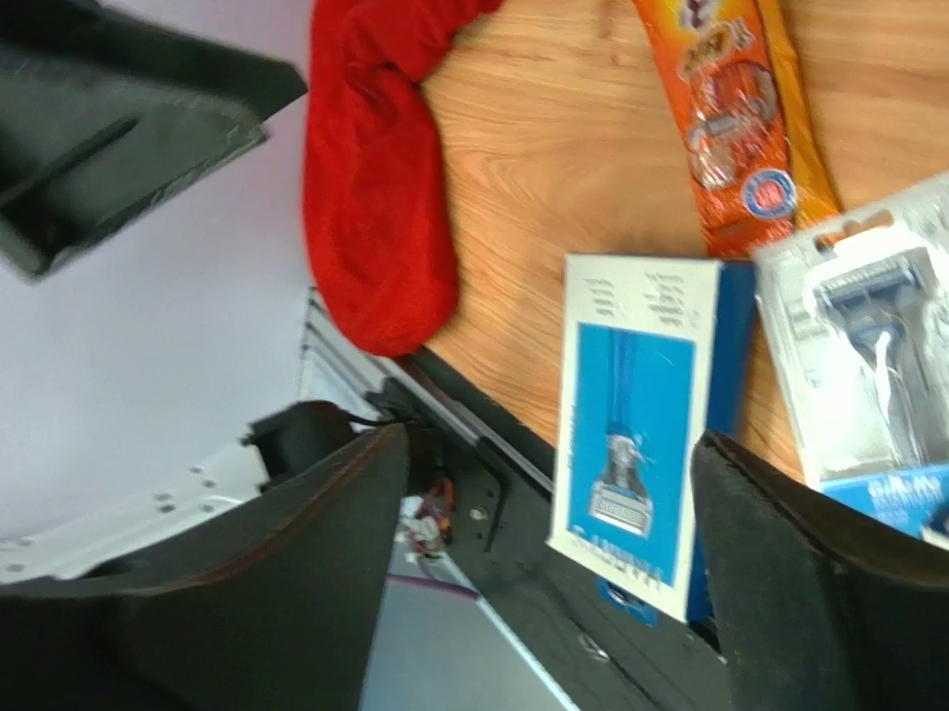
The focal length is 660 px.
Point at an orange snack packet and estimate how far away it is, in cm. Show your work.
Pixel: (723, 49)
Endpoints: (681, 131), (802, 95)
Apparent size = √((802 - 681)² + (131 - 95)²) = 126 px
Real size ≈ 5.9 cm
Distance = focal length × real size / apparent size = 660 × 5.9 / 126 = 30.9 cm
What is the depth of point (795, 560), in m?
0.09
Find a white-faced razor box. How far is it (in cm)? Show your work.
Pixel: (659, 311)
Endpoints: (639, 599), (661, 258)
Apparent size = √((661 - 639)² + (599 - 258)²) = 342 px
Real size ≈ 18.7 cm
Distance = focal length × real size / apparent size = 660 × 18.7 / 342 = 36.1 cm
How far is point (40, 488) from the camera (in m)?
0.69
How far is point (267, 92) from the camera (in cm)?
26.4
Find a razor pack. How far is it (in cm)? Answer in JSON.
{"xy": [901, 365], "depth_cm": 28.3}
